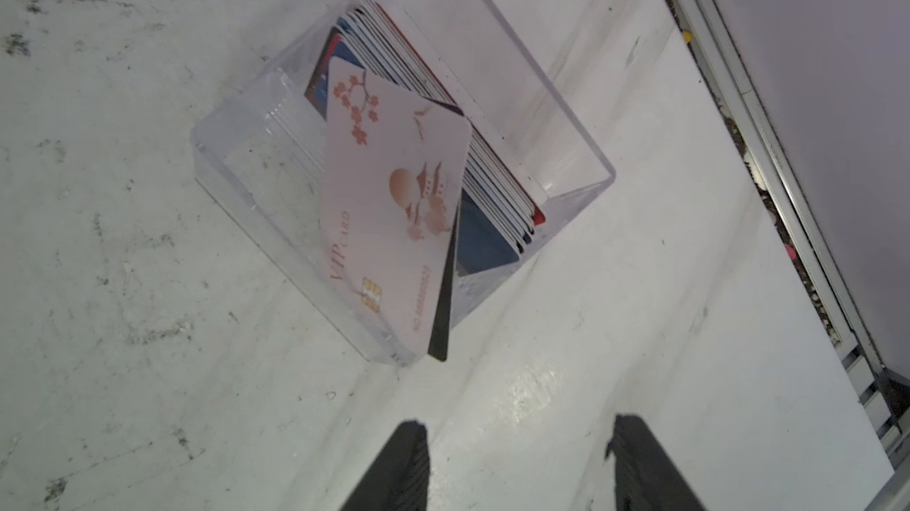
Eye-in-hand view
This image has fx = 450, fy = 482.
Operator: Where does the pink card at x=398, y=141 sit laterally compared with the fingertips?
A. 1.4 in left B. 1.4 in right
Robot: A. 1.4 in left
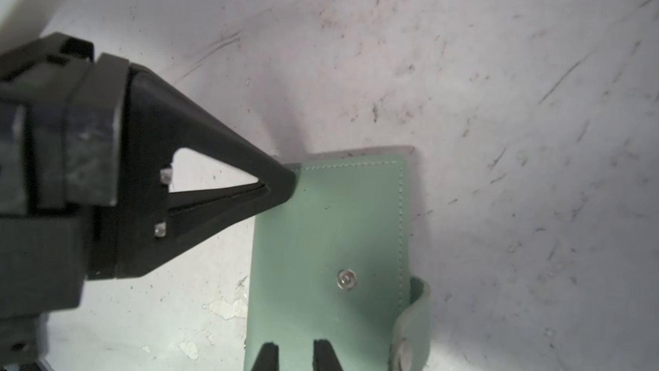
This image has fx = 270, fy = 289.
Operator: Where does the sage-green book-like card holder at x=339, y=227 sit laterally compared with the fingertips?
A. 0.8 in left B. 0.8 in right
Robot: B. 0.8 in right
